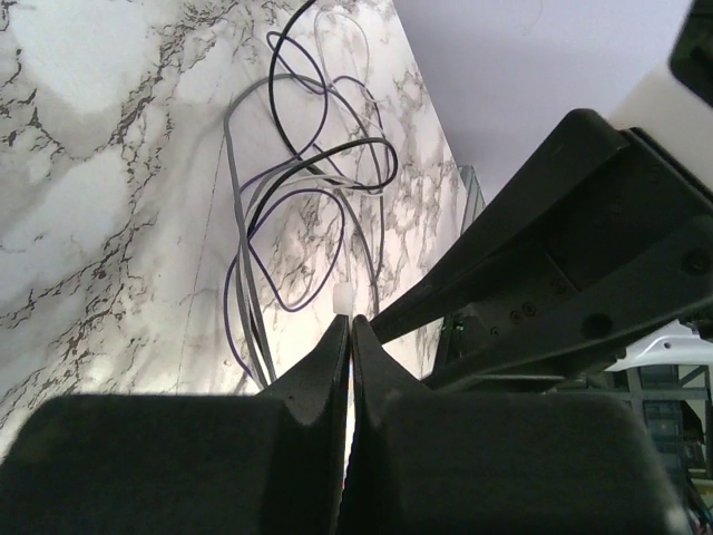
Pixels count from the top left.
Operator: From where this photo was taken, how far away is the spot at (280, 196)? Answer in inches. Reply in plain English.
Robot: 10.1 inches or so.
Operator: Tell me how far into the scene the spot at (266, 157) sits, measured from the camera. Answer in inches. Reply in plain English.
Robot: Roughly 9.9 inches.
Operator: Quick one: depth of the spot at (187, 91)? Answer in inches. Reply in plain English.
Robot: Approximately 8.2 inches.
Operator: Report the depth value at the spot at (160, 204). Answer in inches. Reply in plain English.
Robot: 7.4 inches from the camera.
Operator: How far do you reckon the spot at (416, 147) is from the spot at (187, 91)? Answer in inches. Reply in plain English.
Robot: About 11.8 inches.
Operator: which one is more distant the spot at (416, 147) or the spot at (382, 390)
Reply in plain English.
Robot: I'd go with the spot at (416, 147).
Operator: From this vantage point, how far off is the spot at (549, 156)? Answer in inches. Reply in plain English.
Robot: I'd say 6.0 inches.
